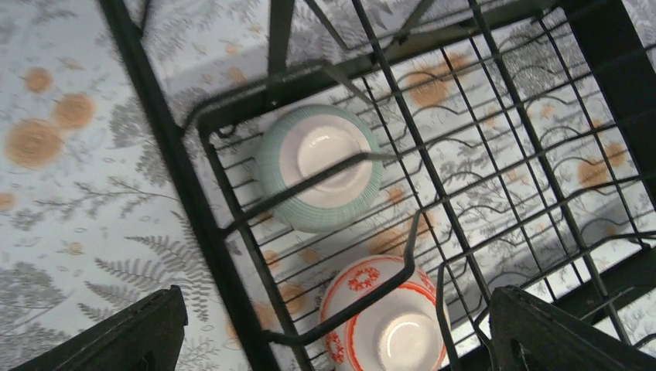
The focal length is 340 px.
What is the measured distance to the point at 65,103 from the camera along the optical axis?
0.935 feet

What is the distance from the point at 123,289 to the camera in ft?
0.92

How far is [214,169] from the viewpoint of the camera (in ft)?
0.99

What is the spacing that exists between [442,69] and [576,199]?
211mm

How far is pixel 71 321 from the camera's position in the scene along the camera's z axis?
10.69 inches

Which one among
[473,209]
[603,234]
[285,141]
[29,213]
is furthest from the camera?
[603,234]

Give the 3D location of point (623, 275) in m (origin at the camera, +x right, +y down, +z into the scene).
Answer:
(0.322, 0.099, 0.362)

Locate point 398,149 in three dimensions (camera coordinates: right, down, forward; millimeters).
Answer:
(70, -35, 338)

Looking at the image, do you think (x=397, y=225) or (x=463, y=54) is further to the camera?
(x=463, y=54)

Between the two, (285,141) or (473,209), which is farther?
(473,209)

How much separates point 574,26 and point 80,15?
1.696ft

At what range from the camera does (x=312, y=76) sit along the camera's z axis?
0.31 meters

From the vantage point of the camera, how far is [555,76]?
15.05 inches

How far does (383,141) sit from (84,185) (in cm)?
27.1

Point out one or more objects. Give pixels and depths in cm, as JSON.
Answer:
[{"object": "green bowl", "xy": [320, 166], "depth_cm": 24.2}, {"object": "red-patterned bowl", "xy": [383, 321], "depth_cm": 23.8}]

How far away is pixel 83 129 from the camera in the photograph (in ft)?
0.94

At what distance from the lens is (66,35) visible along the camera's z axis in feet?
0.95

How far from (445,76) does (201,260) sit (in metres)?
0.30
